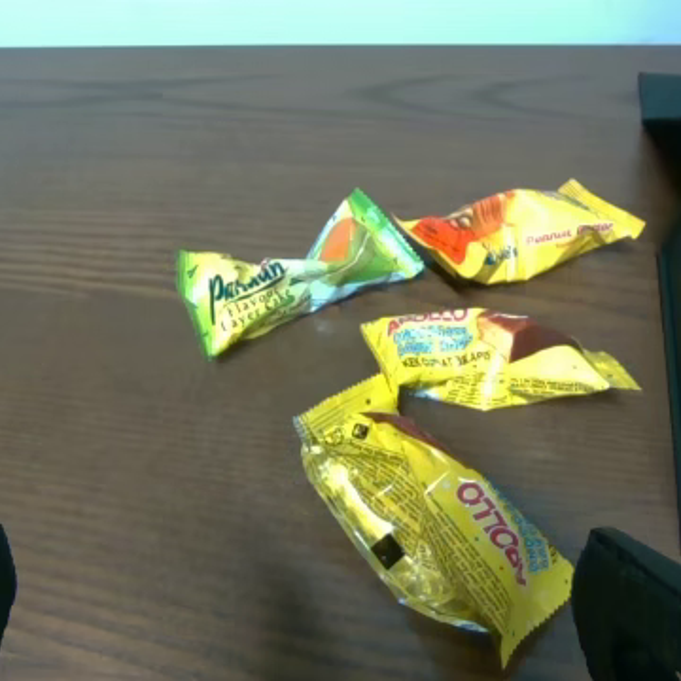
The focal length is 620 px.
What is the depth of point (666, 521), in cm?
23.2
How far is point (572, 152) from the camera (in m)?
0.41
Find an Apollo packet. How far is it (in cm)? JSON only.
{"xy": [517, 233], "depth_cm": 31.1}
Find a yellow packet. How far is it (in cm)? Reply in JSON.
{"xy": [466, 560], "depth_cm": 19.9}
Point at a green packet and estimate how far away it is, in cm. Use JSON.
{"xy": [243, 296], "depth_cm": 29.3}
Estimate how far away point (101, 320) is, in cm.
32.8
